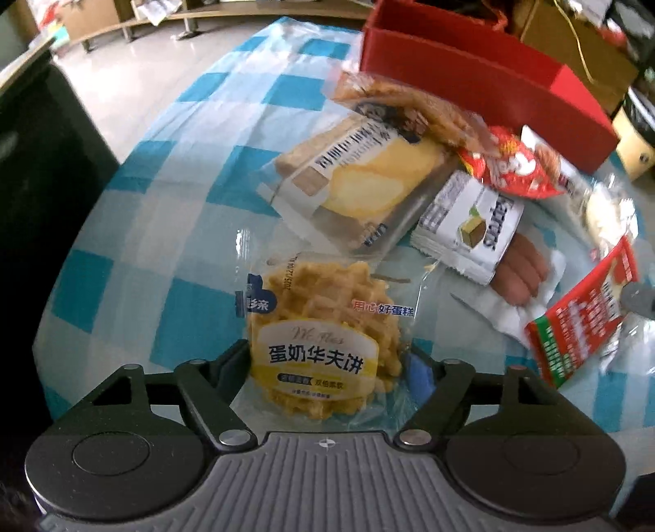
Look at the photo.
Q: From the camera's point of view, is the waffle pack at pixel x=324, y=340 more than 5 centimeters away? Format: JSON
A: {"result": true}
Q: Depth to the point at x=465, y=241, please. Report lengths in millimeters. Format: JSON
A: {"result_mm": 167}
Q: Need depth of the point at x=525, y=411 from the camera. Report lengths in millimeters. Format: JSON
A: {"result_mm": 61}
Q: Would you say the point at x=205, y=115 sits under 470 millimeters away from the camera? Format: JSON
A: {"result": true}
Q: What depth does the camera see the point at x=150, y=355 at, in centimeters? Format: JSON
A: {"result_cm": 15.5}
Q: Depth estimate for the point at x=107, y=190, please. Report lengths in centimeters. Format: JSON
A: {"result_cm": 19.5}
